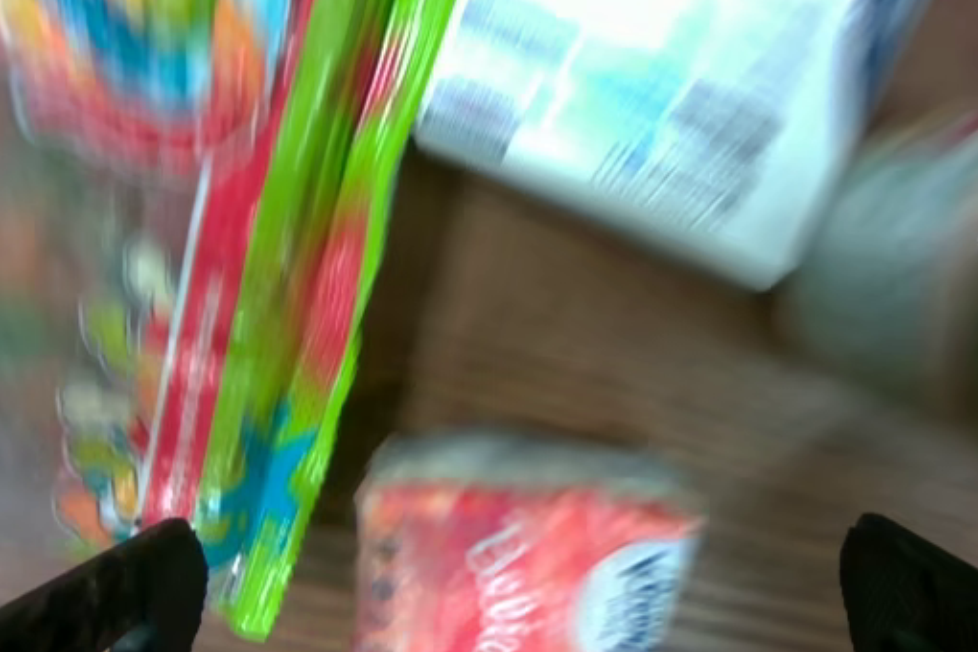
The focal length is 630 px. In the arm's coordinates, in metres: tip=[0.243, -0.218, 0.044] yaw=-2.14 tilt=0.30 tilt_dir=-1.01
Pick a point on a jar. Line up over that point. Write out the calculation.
Jar: pixel (957, 296)
Where the gripper would land: (504, 475)
Gap right in the image: about 0.067 m
Gap up in the image: about 0.040 m
Image right, in the arm's axes = (cos(yaw), sin(yaw)) = (cos(-2.14), sin(-2.14)) = (-0.539, -0.842)
Image up, in the arm's axes = (-sin(yaw), cos(yaw)) = (0.842, -0.539)
Move = gap right * image right + gap up * image up = 0.067 * (-0.539, -0.842) + 0.040 * (0.842, -0.539) = (-0.002, -0.078) m
Goal = tip + move = (0.243, -0.218) + (-0.002, -0.078) = (0.241, -0.296) m
Length of the move = sqrt((-0.002)^2 + (-0.078)^2) = 0.078 m
Lined up already (within 0.02 m)? 0.078 >= 0.02, so no
